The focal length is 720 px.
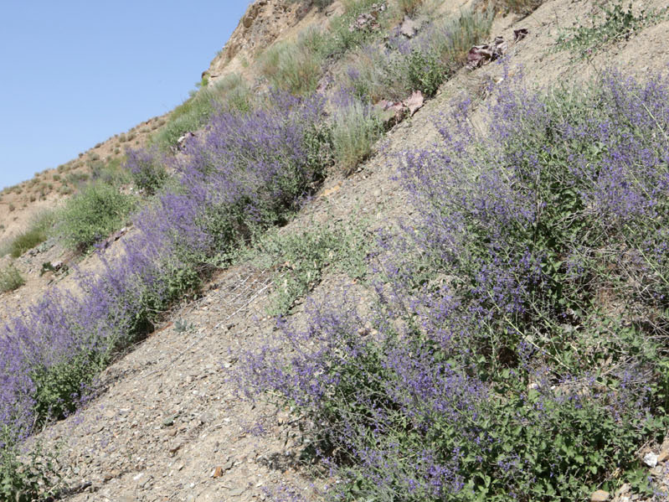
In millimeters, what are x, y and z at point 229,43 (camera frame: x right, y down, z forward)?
(-3224, -6358, 21764)

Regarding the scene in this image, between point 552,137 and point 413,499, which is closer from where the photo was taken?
point 413,499

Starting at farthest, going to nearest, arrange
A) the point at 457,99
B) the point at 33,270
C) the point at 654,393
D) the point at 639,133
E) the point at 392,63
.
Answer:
the point at 33,270 > the point at 392,63 > the point at 457,99 > the point at 639,133 > the point at 654,393

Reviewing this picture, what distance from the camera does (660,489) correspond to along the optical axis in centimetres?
269

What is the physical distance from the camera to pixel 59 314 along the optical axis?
6.93 metres

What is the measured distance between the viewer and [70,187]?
2036 centimetres

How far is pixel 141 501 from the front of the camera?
4.14 metres

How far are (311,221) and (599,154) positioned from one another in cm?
345

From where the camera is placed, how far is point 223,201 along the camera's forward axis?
7.86 metres

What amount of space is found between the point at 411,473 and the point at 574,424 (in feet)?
2.25

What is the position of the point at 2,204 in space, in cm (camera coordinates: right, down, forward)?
(-1024, -142, 2173)

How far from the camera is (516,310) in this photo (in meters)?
3.68

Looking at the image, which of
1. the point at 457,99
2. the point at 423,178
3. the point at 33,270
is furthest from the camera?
the point at 33,270

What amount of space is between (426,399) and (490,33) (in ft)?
21.9

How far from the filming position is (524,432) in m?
3.03

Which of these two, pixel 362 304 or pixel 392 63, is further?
pixel 392 63

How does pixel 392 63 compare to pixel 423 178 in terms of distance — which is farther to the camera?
pixel 392 63

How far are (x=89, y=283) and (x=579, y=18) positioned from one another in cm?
595

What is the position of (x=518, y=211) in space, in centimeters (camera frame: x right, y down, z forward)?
(96, -21, 384)

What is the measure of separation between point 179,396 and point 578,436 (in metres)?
3.07

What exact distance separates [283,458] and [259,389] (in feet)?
1.38

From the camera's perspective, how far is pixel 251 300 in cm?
625

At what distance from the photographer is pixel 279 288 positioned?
5.77m
